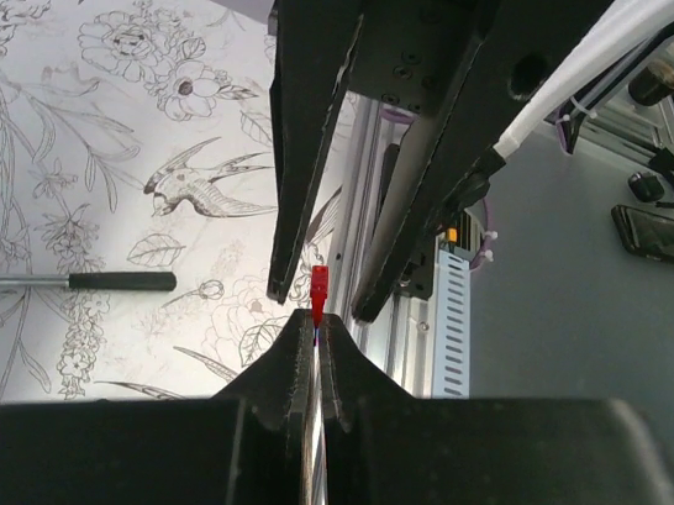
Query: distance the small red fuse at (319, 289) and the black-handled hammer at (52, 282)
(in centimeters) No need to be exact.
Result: Approx. 31 cm.
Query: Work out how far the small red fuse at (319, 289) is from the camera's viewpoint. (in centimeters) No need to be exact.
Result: Approx. 14 cm.
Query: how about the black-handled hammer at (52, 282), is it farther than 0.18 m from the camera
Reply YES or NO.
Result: YES.
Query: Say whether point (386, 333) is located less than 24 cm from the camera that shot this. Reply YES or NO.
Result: NO.
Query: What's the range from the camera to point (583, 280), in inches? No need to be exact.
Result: Approx. 24 in.
